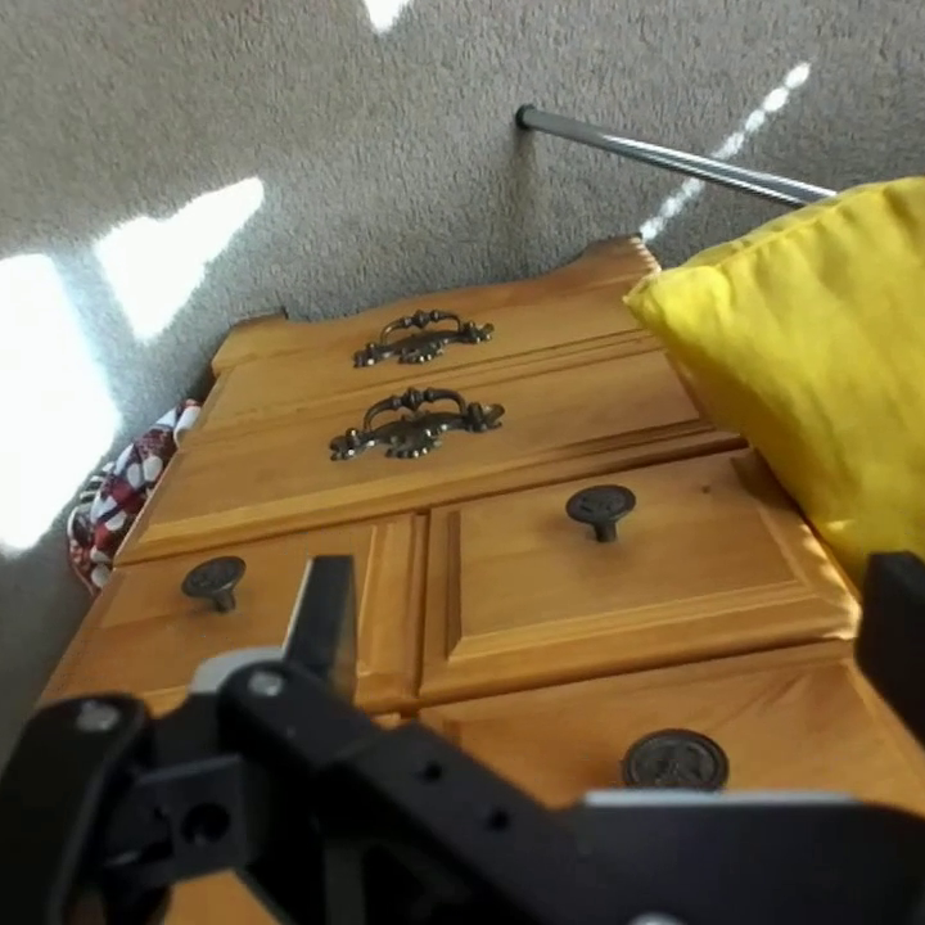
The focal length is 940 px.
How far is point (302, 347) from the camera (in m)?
0.781
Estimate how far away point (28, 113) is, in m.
0.802
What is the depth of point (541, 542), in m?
0.438
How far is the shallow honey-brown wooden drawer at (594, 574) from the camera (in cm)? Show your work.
True size ≈ 16.8 cm
Edges: (427, 602), (814, 539)
Size in pixels = sqrt((814 - 427)^2 + (602 - 539)^2) = 392 px
Depth = focal length * true size / size in pixels = 940 * 16.8 / 392 = 40.3 cm
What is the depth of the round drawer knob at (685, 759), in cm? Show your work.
True size ≈ 3.1 cm
Edges: (625, 756), (727, 762)
Size in pixels = sqrt((727 - 625)^2 + (762 - 756)^2) = 102 px
Depth = focal length * true size / size in pixels = 940 * 3.1 / 102 = 28.6 cm
